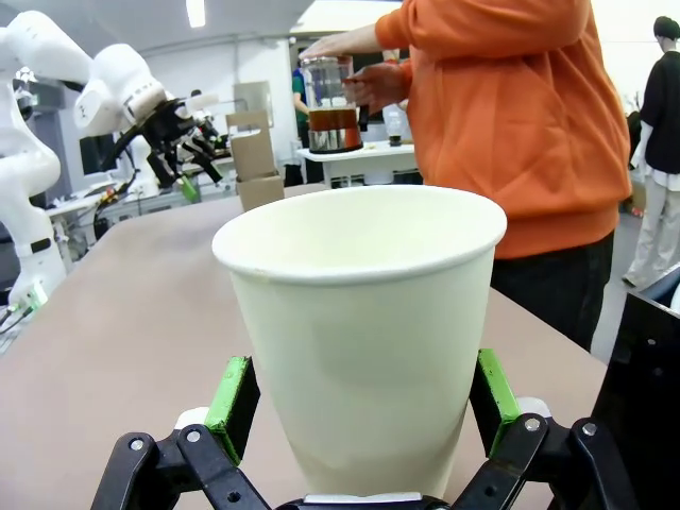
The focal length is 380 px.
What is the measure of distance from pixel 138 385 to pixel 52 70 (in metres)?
0.720

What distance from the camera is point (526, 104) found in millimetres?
389

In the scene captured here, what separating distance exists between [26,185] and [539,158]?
975 mm

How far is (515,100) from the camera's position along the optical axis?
0.395m

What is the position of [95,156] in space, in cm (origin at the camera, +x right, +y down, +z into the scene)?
(-218.0, -96.2, 286.5)

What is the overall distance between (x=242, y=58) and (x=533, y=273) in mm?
6713

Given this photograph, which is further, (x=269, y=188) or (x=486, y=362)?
(x=269, y=188)

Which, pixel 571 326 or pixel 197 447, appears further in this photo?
pixel 571 326

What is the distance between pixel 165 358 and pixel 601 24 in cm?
767.5

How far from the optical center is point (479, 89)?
16.63 inches

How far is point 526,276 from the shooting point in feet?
1.520

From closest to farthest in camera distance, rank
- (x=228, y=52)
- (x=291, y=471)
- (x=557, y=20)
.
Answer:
(x=291, y=471)
(x=557, y=20)
(x=228, y=52)

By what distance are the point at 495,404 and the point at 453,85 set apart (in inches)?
17.97

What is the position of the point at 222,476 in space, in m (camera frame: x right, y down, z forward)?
(-0.027, 0.049, 0.078)

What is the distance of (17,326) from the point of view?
0.686 meters

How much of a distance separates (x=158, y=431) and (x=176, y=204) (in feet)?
7.040

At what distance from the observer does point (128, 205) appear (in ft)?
6.735

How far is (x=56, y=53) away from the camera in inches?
21.60

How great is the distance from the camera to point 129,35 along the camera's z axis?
159.17 inches

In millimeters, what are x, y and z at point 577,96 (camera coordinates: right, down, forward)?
(285, -203, 373)

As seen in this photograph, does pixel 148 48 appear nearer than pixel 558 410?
No

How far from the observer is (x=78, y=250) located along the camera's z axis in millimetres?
2130

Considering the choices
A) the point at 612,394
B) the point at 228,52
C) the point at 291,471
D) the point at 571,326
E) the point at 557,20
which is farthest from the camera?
the point at 228,52
